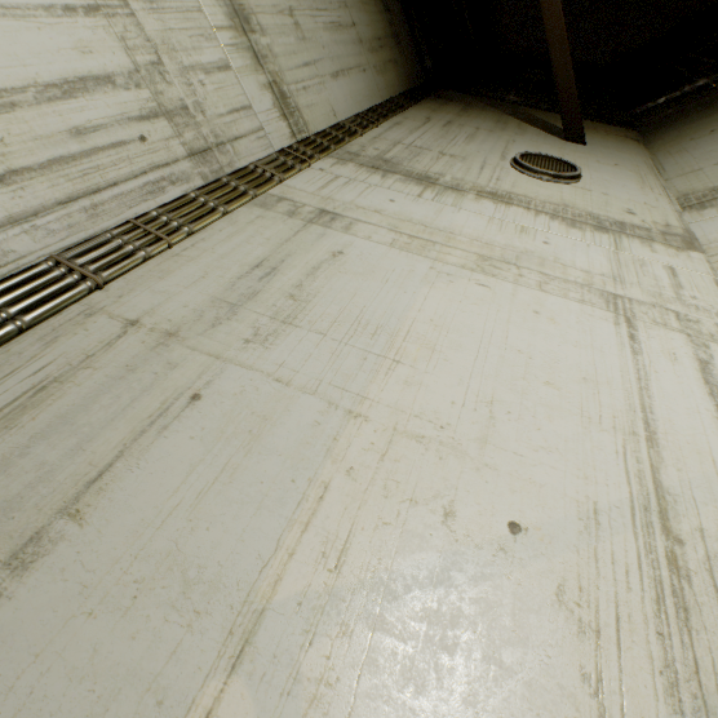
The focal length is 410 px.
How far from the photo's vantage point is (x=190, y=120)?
3.32 m

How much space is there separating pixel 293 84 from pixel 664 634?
17.6ft

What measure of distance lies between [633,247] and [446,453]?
3.11m

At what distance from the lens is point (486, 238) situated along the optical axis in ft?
11.2

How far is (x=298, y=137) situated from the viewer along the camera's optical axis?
4514 millimetres

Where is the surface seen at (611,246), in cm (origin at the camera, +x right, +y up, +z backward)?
(218, 97, -361)

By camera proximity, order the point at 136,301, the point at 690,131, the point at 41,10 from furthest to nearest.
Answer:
the point at 690,131
the point at 41,10
the point at 136,301

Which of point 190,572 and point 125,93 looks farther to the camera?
point 125,93

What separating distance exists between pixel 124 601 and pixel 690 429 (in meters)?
2.49

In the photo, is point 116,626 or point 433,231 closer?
point 116,626

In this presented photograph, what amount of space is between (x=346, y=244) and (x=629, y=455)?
2156 millimetres

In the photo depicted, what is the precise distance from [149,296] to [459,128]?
18.2 feet

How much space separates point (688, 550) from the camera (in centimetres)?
154

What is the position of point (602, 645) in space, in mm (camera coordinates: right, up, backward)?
(757, -891, -1263)

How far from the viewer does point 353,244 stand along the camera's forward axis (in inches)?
119

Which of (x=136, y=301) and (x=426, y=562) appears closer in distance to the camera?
(x=426, y=562)

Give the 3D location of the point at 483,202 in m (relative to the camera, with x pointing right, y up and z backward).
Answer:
(1.19, 1.50, -4.01)

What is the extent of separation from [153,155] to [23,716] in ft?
10.3

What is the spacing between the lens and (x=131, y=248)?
250 centimetres

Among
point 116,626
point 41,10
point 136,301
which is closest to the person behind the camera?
point 116,626

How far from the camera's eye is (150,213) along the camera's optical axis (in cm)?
278

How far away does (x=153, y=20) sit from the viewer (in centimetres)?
318

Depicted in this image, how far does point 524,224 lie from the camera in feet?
12.2
